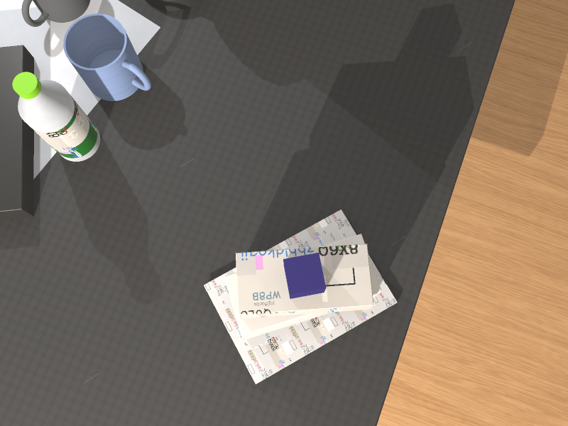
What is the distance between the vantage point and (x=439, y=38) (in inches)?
37.07

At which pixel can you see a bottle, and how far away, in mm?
(56, 117), 767 mm

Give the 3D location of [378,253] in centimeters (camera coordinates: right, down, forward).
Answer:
(13.5, 5.8, 85.6)

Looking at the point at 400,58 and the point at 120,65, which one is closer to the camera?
the point at 120,65

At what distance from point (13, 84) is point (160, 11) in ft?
1.039

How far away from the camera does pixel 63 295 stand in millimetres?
845

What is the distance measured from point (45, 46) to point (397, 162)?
578mm

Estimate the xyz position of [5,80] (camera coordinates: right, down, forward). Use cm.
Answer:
(-41.2, -19.6, 88.6)

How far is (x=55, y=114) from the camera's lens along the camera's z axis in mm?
764

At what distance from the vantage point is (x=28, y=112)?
755 mm

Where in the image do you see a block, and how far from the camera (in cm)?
[304,275], 65.8 cm

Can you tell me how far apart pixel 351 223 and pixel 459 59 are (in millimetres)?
315

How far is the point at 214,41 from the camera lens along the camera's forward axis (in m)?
0.945

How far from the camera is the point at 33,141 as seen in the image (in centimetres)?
90.0

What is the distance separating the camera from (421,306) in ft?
5.091

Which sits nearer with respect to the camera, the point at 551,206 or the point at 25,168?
the point at 25,168

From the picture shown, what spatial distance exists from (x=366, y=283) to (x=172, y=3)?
54.6 cm

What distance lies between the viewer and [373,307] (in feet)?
2.711
